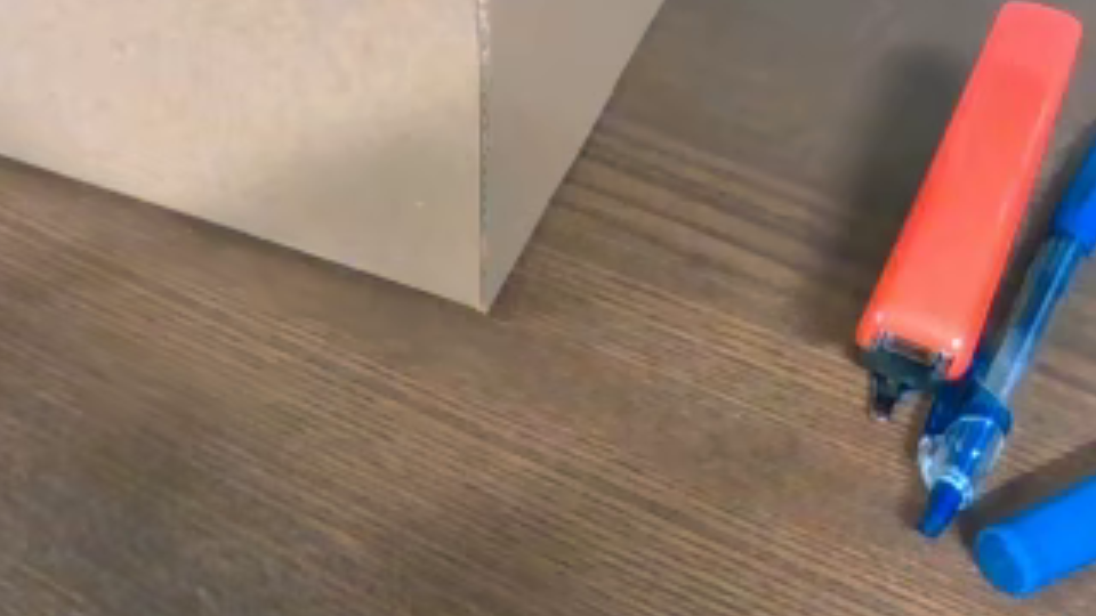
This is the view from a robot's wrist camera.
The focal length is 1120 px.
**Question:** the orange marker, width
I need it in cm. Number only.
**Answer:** 2.1

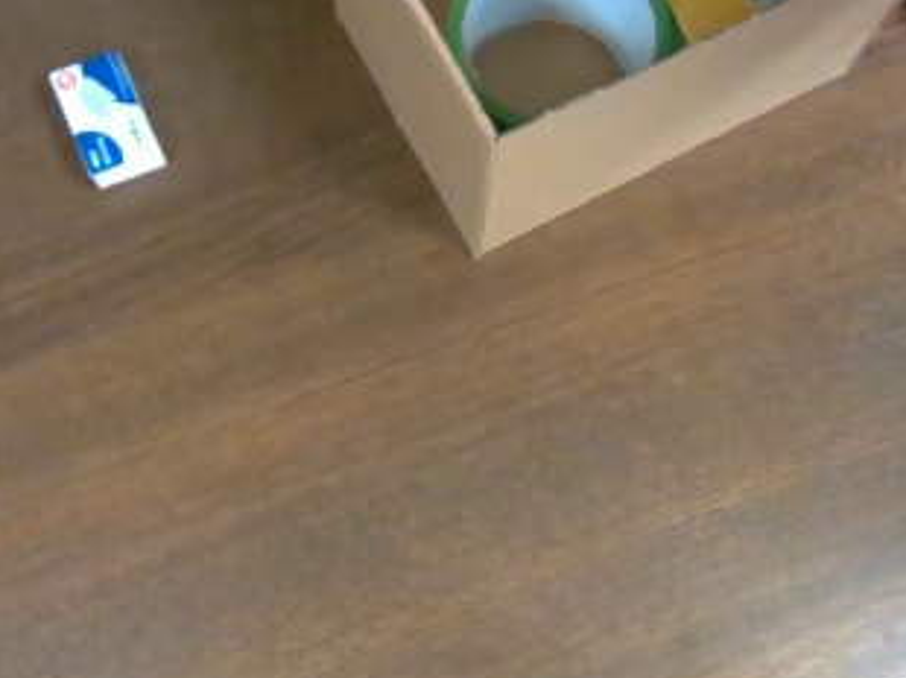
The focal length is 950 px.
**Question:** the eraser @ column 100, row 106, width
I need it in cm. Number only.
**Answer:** 3.0

